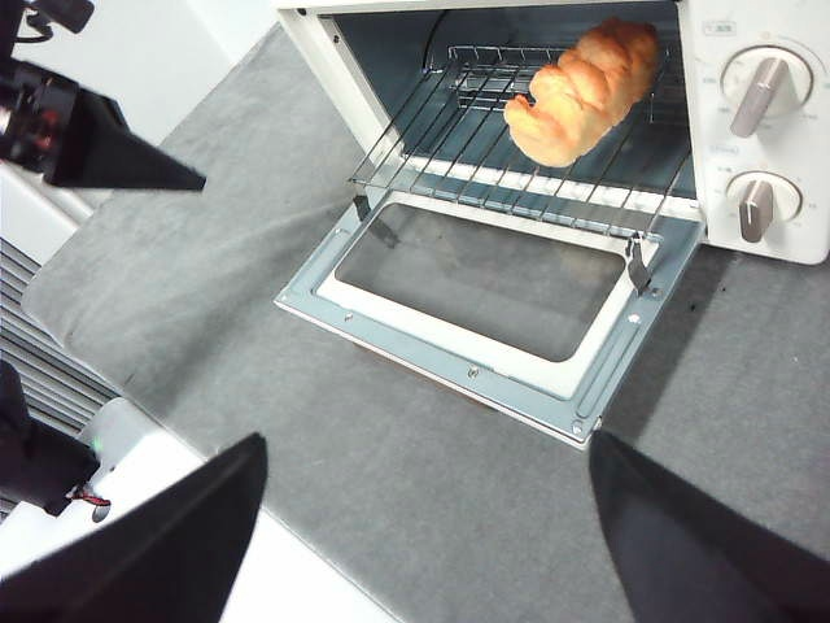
### Measuring distance in pixels from the image's bottom edge, which of the oven at (506,275) or the bread at (584,94) is farther?
The bread.

### From the camera's own point of view, is the bread at (584,94) toward its right or left?
Right.

### Laying a cloth over one half of the frame, right or left, which half leaves the bread at (584,94) uncovered?
Left.

